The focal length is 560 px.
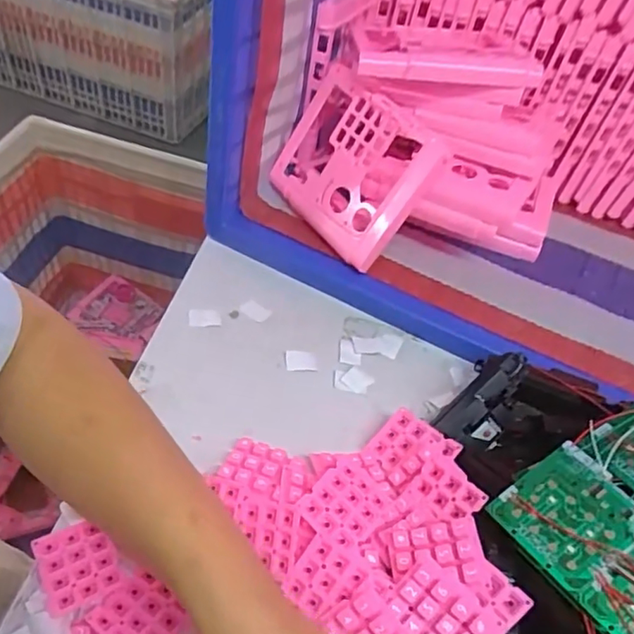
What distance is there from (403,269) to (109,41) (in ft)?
5.370

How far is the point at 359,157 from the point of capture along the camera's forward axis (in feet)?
1.893

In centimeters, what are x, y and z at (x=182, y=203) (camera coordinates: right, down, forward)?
(-28.5, -22.8, 119.0)

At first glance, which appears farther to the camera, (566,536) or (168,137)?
(168,137)

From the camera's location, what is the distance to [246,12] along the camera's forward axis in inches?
19.28

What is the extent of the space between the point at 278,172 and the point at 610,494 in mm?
445

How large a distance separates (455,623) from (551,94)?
56.4 centimetres

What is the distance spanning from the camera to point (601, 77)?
0.648 m

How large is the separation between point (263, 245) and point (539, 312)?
11.27 inches

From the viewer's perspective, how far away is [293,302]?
0.561m

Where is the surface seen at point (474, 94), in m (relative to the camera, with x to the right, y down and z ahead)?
(0.140, -0.197, 0.566)

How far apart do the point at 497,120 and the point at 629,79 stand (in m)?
0.164

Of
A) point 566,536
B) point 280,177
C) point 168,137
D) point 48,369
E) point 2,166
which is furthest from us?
point 168,137

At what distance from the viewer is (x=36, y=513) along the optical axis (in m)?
0.982

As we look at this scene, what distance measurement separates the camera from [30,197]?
3.977 ft

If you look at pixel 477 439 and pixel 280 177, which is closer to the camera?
pixel 477 439

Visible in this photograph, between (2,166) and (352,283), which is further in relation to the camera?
(2,166)

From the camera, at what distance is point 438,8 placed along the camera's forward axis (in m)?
0.674

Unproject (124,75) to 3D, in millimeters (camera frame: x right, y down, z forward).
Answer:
(-615, -744, 1847)

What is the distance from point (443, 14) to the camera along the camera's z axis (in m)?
0.677

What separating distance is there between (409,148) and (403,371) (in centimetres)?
21.4

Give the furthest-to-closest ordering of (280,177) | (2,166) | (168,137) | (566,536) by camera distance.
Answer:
(168,137) → (2,166) → (280,177) → (566,536)

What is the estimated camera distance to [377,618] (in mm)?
319
